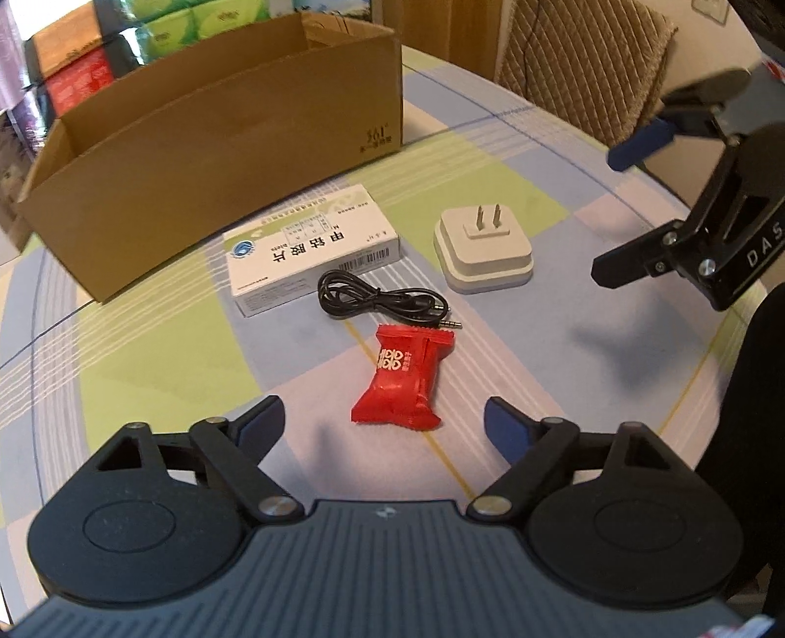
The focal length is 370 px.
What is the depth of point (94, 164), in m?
0.176
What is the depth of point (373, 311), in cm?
24.5
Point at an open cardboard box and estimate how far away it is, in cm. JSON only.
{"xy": [221, 138], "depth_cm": 23.0}
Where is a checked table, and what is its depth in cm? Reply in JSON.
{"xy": [147, 344], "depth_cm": 23.6}
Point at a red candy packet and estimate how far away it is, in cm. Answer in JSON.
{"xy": [399, 381], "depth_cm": 19.1}
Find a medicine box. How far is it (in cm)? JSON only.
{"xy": [314, 255], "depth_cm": 24.3}
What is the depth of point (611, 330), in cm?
22.8
